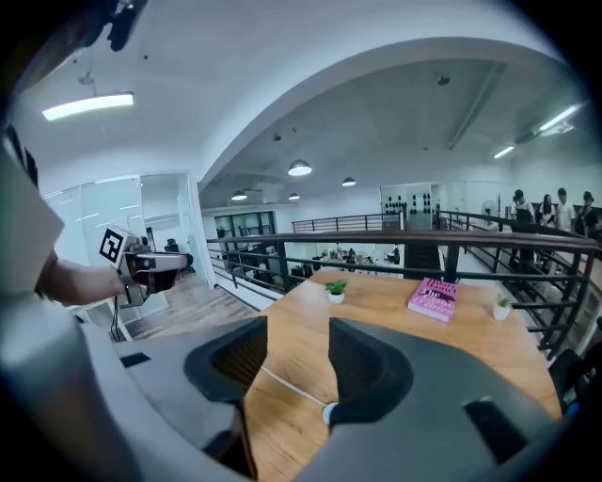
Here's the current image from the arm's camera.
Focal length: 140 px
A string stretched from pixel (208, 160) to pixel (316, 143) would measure three hundred twenty-two centimetres.
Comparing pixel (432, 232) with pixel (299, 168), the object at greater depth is pixel (299, 168).
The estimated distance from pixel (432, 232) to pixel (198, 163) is three hundred forty-eight centimetres.
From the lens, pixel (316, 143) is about three hundred seventy-two centimetres away.
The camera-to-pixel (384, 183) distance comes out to five hundred fourteen centimetres.
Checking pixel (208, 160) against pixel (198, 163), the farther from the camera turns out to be pixel (198, 163).
